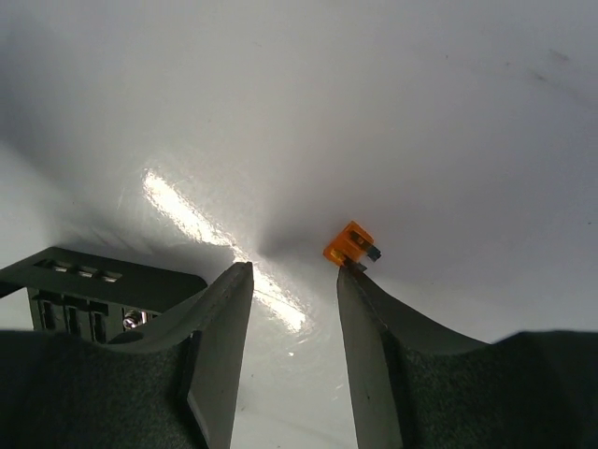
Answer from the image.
the small orange fuse at <353, 243> lateral position vs fingertips: 2.6 centimetres right
the small orange fuse at <353, 243> forward distance from tips along the gripper's pointing direction: 0.8 centimetres
